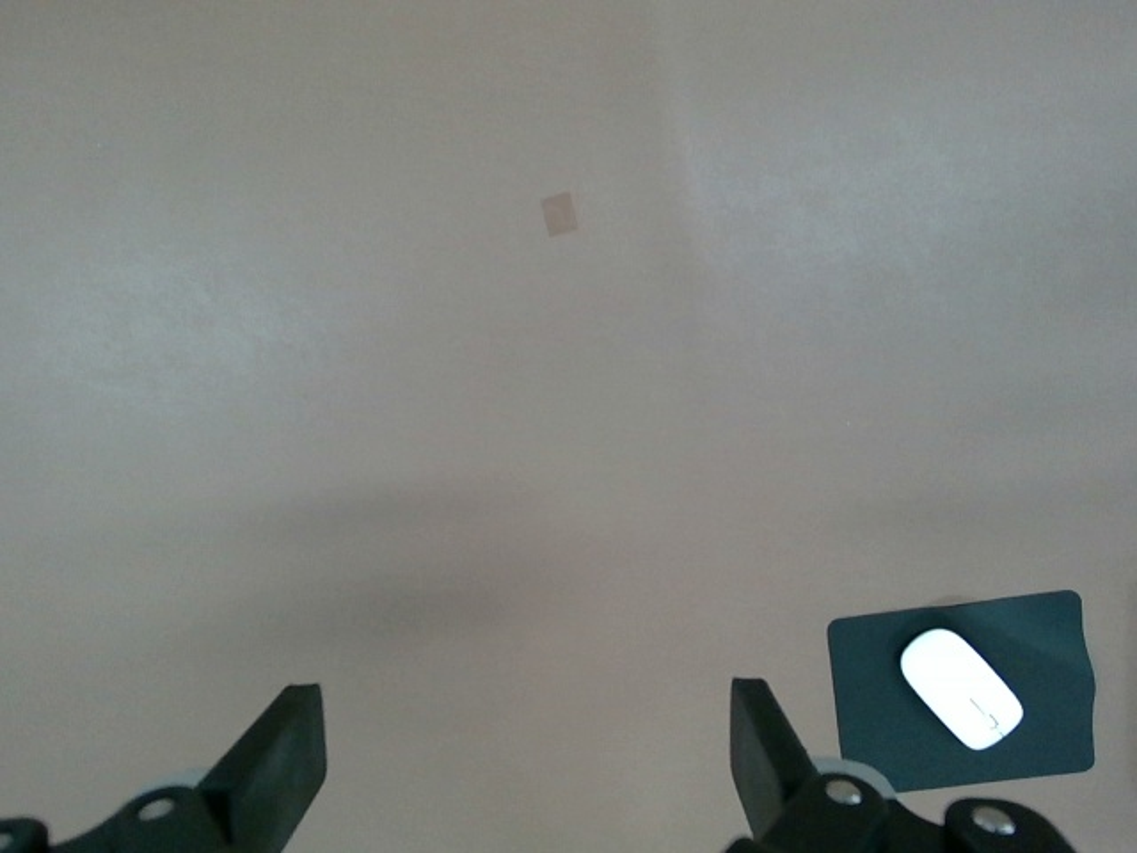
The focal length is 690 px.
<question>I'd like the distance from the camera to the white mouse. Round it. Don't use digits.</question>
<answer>Twenty-one inches</answer>
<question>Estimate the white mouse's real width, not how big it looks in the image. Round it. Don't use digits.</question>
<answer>Two inches</answer>
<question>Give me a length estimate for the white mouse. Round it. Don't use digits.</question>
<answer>Four inches</answer>
